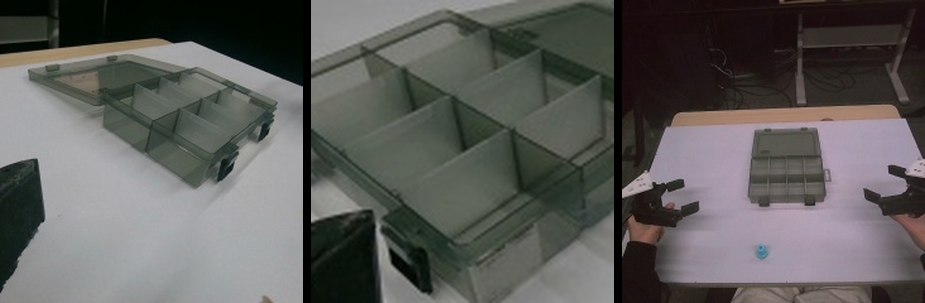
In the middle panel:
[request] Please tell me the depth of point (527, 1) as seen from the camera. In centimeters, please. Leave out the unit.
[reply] 44.3
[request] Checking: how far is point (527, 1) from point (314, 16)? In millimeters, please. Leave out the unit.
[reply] 204
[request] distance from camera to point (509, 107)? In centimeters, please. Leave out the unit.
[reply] 33.6
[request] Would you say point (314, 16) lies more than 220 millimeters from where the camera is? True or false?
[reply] True.
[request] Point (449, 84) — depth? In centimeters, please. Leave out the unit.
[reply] 36.5
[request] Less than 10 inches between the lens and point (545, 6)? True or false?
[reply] False.
